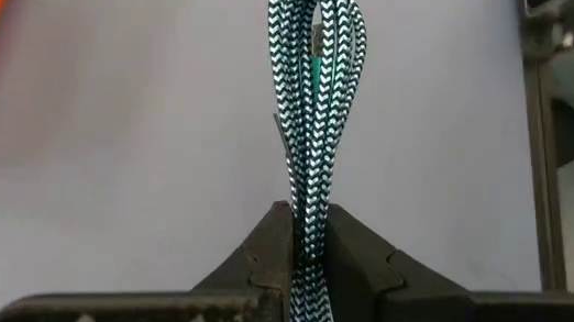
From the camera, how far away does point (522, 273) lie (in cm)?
23.7

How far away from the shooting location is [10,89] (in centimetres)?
18.1

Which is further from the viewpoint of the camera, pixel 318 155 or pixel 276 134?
pixel 276 134

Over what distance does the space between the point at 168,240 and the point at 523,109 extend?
256mm

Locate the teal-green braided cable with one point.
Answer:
(315, 77)

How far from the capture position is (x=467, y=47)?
0.843 feet

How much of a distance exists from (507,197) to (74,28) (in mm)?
290

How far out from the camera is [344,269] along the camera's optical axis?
79mm

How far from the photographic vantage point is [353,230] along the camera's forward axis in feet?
0.280

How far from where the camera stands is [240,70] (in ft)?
0.700

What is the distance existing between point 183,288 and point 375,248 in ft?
0.466

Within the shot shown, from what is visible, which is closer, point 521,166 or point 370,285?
point 370,285

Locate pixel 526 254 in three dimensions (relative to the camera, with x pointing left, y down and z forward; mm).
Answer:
(-158, 62, 240)

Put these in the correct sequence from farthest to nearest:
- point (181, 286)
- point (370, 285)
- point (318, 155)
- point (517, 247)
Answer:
point (517, 247)
point (181, 286)
point (318, 155)
point (370, 285)

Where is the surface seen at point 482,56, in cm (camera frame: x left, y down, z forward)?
(-14.0, -7.5, 25.9)

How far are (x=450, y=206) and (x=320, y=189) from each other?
0.171 m

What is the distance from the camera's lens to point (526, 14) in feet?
0.841

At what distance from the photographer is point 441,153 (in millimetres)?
237
